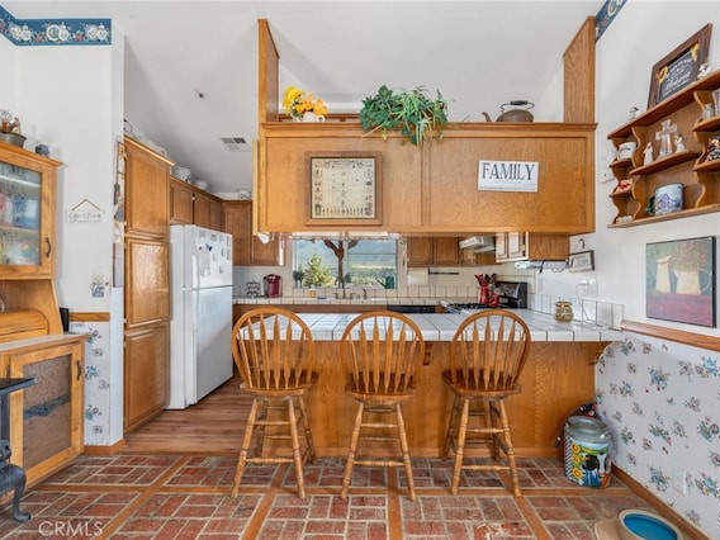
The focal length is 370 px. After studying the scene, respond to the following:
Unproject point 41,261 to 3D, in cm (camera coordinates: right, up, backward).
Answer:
(-200, 5, -239)

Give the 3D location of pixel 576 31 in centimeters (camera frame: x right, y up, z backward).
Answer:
(147, 162, -244)

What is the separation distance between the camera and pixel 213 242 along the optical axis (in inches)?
151

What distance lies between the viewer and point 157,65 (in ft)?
9.68

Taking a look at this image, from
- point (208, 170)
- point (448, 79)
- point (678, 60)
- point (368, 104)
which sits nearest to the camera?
point (678, 60)

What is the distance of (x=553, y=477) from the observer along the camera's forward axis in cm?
215

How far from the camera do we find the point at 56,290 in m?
2.57

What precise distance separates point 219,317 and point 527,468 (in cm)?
313

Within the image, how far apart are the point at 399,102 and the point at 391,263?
307 cm

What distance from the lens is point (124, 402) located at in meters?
2.80

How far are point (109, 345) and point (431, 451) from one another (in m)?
2.28

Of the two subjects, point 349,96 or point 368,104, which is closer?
point 368,104

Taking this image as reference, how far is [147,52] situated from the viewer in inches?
110

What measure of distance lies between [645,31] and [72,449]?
164 inches

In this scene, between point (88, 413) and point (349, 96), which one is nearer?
point (88, 413)

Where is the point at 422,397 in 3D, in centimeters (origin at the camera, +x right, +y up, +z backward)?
(42, -84, -240)

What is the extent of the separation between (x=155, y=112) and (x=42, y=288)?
78.4 inches

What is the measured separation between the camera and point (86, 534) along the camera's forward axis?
1.78 m

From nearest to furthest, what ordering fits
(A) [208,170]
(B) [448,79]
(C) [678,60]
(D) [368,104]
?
(C) [678,60], (D) [368,104], (B) [448,79], (A) [208,170]

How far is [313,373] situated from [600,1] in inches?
112

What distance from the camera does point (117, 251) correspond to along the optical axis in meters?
2.62

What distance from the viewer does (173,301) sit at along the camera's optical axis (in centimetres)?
345

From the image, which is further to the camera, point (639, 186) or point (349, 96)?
point (349, 96)
